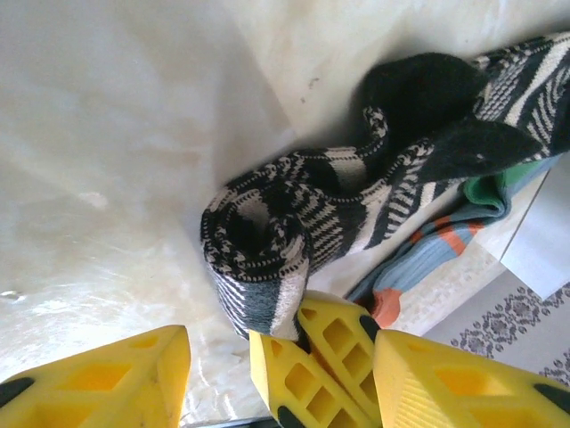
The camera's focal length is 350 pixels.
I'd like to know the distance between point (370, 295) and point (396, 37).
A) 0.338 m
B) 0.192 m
B)
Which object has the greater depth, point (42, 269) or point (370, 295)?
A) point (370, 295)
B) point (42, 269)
A)
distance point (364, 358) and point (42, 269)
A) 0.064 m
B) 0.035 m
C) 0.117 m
C)
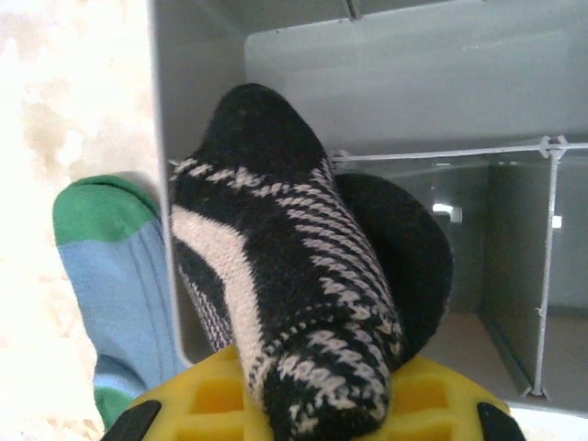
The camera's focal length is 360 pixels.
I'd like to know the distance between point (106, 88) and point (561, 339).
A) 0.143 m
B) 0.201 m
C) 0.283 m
C)
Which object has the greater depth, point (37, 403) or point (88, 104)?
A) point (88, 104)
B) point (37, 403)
B)
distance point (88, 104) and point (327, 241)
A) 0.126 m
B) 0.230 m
B)
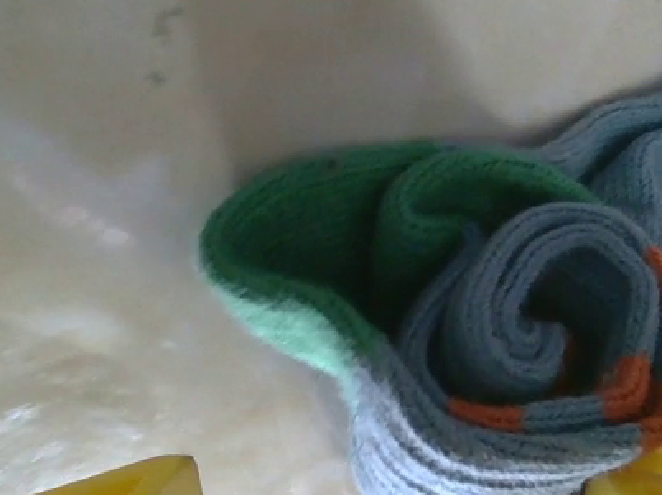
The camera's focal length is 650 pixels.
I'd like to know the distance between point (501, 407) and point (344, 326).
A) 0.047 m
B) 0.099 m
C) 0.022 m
C)
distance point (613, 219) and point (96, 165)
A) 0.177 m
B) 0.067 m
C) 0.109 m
B)
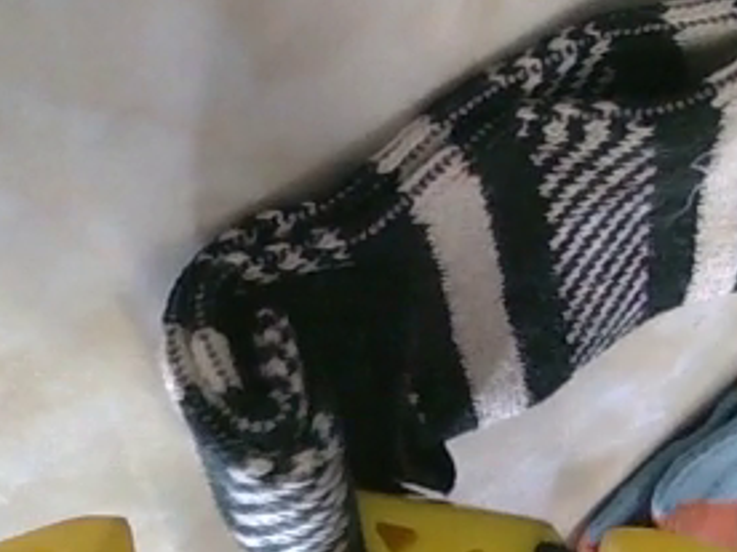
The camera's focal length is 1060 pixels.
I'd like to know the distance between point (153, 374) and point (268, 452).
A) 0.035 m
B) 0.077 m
A)
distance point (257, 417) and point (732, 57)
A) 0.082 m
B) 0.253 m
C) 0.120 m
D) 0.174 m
A)
